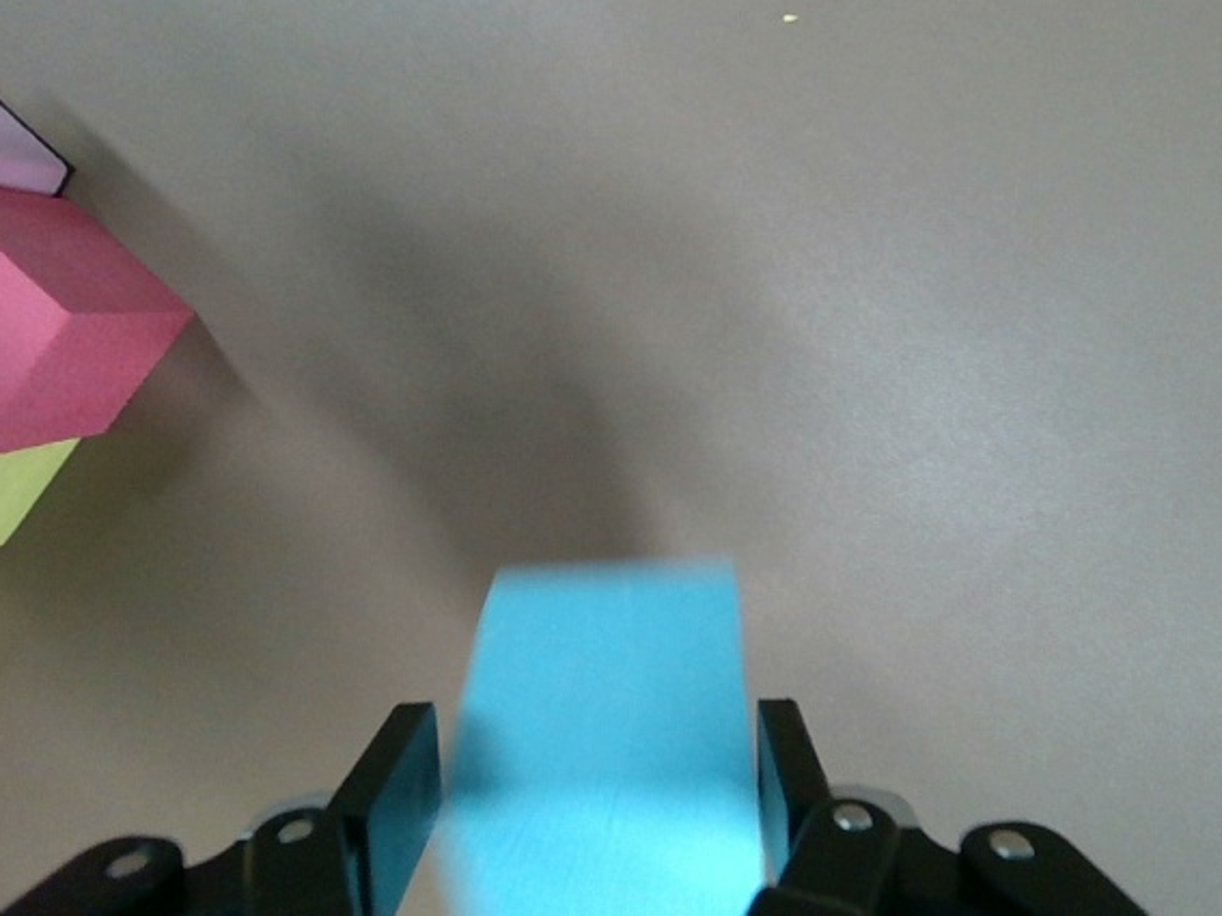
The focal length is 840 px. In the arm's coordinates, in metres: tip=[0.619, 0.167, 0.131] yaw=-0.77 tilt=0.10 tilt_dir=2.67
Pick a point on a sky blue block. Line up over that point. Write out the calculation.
Sky blue block: pixel (600, 811)
Where the gripper would land: (596, 731)
Offset right in the picture ~ 0.003 m
Offset up in the picture ~ -0.006 m
Picture right, in the arm's axes = (cos(yaw), sin(yaw)) = (cos(-0.77), sin(-0.77)) = (0.718, -0.696)
Picture up, in the arm's axes = (-sin(yaw), cos(yaw)) = (0.696, 0.718)
Move = offset right * picture right + offset up * picture up = 0.003 * (0.718, -0.696) + (-0.006) * (0.696, 0.718) = (-0.002, -0.006) m
New position = tip + move = (0.619, 0.167) + (-0.002, -0.006) = (0.617, 0.161) m
Distance to move = sqrt((-0.002)**2 + (-0.006)**2) = 0.006 m
Already lined up (within 0.02 m)? 0.006 < 0.02, so yes
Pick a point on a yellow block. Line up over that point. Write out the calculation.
Yellow block: pixel (3, 488)
Where the gripper would land: (596, 731)
Offset right in the picture ~ -0.227 m
Offset up in the picture ~ 0.023 m
Picture right, in the arm's axes = (cos(yaw), sin(yaw)) = (cos(-0.77), sin(-0.77)) = (0.718, -0.696)
Picture up, in the arm's axes = (-sin(yaw), cos(yaw)) = (0.696, 0.718)
Move = offset right * picture right + offset up * picture up = -0.227 * (0.718, -0.696) + 0.023 * (0.696, 0.718) = (-0.147, 0.175) m
New position = tip + move = (0.619, 0.167) + (-0.147, 0.175) = (0.472, 0.342) m
Distance to move = sqrt((-0.147)**2 + 0.175**2) = 0.229 m
Already lined up (within 0.02 m)? 0.229 >= 0.02, so no
